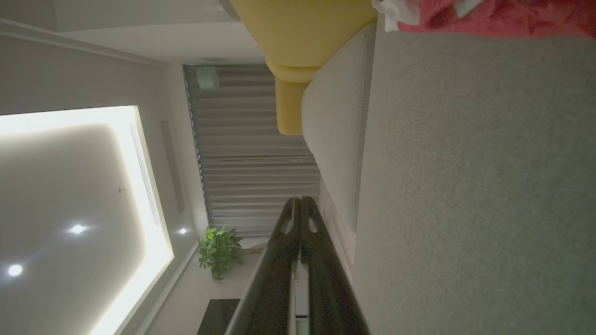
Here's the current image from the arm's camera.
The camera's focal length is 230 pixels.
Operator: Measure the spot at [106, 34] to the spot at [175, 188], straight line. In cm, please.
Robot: 237.5 cm
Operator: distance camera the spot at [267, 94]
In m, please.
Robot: 3.444 m
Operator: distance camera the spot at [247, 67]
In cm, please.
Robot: 331.4 cm
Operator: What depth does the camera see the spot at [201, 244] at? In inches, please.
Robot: 136.6 in
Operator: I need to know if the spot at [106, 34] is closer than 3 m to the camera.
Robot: yep
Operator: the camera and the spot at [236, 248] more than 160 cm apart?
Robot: yep
